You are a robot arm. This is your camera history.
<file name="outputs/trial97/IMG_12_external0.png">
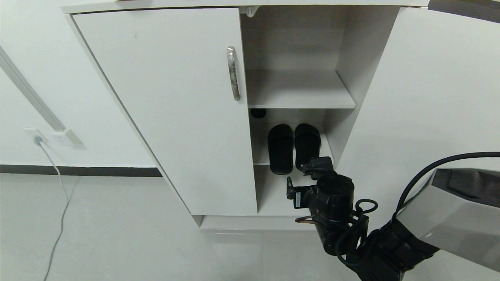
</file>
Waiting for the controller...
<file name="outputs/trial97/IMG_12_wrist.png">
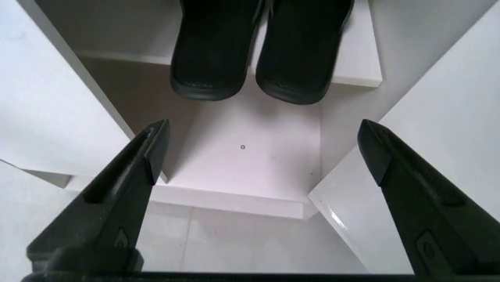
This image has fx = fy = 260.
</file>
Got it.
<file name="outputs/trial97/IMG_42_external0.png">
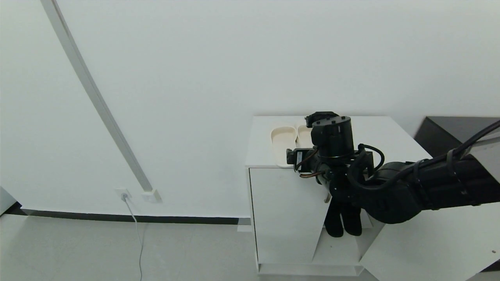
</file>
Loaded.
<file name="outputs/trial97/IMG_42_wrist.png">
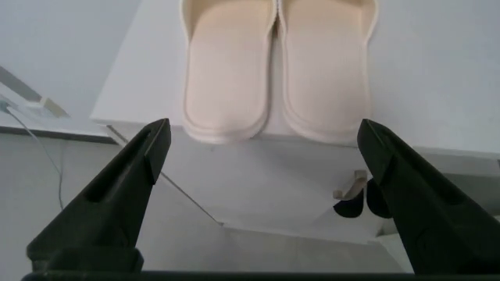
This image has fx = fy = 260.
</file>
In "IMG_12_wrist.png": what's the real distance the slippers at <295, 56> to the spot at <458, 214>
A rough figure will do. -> 7 in.
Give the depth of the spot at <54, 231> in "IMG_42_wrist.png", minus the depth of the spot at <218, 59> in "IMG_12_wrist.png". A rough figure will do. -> -6 in.
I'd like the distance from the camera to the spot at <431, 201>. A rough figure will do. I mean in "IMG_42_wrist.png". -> 3 in.
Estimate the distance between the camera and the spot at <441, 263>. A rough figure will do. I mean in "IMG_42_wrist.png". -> 3 in.
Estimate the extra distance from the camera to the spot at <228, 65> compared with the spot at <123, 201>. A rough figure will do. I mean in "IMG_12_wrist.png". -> 6 in.
